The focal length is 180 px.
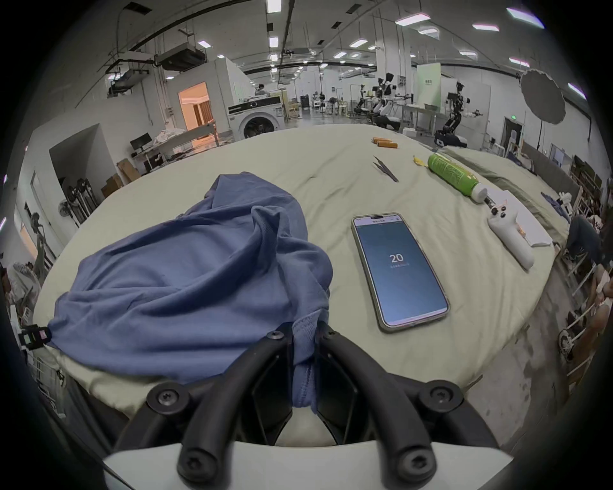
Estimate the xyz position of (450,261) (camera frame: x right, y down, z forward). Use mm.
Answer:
(176, 20, 176)

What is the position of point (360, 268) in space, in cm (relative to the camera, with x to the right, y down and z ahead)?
(5.9, 2.5, 19.0)

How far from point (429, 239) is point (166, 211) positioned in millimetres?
538

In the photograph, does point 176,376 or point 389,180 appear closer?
point 176,376

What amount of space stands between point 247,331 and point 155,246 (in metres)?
0.220

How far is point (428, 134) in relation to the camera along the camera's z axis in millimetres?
3650

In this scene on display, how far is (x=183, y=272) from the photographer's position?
15.8cm

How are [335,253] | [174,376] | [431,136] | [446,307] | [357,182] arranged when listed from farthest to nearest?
[431,136] > [357,182] > [335,253] > [446,307] > [174,376]

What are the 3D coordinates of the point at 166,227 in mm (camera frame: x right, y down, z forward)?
(-228, -30, 238)

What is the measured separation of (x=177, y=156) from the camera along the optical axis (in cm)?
471.0

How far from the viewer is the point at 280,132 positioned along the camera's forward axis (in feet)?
2.838

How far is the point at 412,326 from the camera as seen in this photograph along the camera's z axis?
13.8cm

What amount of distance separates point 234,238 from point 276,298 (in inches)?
3.40

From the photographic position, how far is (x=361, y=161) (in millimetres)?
418

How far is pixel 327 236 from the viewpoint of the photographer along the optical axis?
23.2cm

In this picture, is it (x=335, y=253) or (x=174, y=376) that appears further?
(x=335, y=253)

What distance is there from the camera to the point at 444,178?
33.2 centimetres

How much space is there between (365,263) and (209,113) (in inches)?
304.88

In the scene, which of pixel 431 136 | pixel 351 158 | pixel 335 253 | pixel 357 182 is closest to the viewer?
pixel 335 253

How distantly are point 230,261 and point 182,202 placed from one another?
363 mm

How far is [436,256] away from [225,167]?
602mm

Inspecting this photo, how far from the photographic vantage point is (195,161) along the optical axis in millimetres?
695
